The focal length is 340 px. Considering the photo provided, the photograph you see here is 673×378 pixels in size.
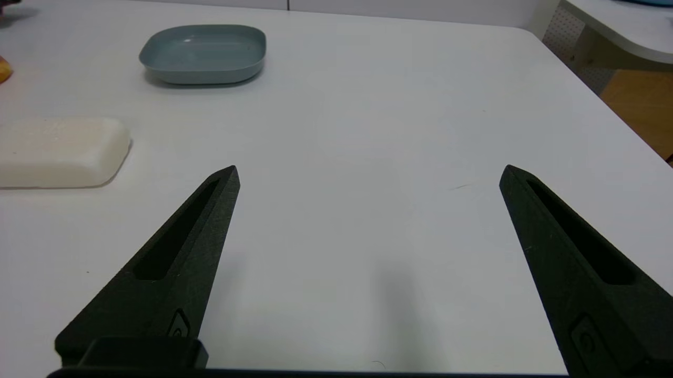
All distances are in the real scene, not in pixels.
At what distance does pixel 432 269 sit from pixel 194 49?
40.0 cm

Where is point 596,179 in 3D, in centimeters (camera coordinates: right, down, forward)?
(22.2, -1.0, 29.2)

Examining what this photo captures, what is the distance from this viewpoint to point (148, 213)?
23.8cm

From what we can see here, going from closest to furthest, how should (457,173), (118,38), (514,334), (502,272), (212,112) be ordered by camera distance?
1. (514,334)
2. (502,272)
3. (457,173)
4. (212,112)
5. (118,38)

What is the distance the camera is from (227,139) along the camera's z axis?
1.000ft

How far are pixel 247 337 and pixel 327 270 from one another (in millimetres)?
60

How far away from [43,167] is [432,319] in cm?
27.8

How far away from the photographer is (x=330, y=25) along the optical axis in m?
0.531

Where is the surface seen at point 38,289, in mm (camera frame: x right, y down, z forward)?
(-172, 56, 193)

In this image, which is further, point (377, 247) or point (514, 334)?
point (377, 247)

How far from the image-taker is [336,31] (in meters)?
0.513

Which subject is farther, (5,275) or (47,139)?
(47,139)

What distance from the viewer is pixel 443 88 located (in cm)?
39.8

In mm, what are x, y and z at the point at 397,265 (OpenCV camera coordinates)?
(37, 48, 218)

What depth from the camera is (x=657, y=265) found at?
0.751 ft

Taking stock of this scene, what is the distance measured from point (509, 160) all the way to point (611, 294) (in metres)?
0.262

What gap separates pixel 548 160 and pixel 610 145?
0.082 m

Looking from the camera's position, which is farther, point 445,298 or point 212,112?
point 212,112

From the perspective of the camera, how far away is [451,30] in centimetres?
54.4

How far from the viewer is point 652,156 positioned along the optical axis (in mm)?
322

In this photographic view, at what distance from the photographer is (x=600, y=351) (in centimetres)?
6.7

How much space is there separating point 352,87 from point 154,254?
1.123ft

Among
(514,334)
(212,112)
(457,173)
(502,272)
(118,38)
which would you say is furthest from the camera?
(118,38)
